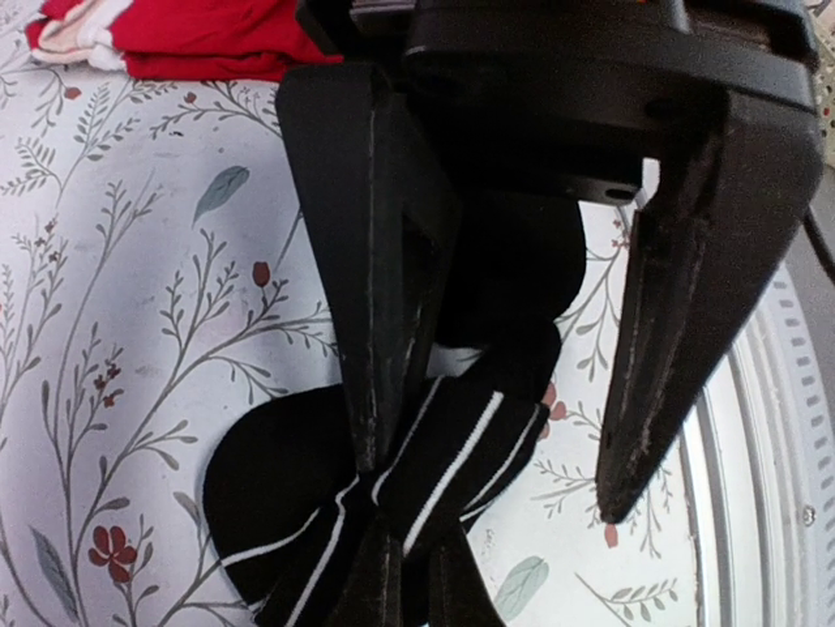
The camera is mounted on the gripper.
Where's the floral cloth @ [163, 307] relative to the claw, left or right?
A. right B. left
B
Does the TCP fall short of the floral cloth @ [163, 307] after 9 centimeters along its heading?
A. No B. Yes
A
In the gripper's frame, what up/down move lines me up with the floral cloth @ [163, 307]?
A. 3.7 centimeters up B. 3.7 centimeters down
A
